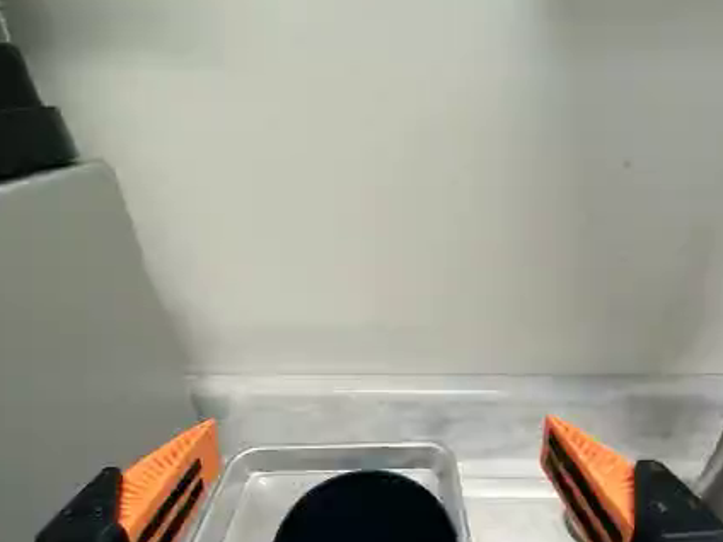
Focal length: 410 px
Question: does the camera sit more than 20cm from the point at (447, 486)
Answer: yes

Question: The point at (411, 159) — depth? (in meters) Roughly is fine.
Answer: The point at (411, 159) sits about 0.35m away.

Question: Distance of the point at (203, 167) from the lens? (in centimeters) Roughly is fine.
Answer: About 37cm.

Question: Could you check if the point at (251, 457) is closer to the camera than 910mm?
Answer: yes

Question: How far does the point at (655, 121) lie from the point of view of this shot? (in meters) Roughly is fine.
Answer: Approximately 0.32m.

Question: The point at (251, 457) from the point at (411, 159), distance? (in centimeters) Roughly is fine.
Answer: It's about 34cm.

